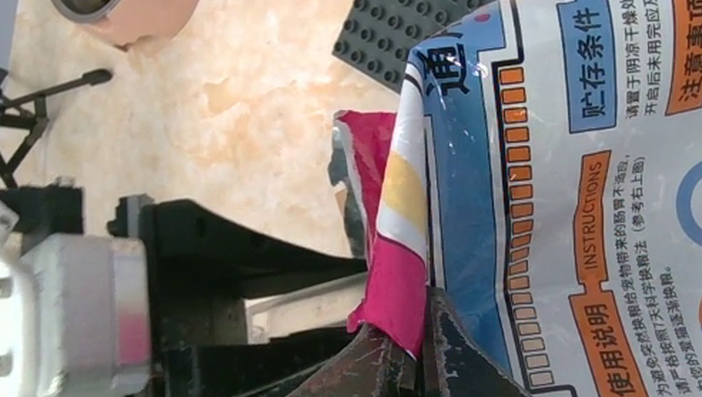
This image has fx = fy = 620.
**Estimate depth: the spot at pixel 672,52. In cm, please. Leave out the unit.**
16

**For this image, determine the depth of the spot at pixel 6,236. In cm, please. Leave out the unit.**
17

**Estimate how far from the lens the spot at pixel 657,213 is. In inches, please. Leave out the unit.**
7

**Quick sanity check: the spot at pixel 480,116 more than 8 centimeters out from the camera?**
yes

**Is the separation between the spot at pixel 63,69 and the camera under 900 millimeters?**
yes

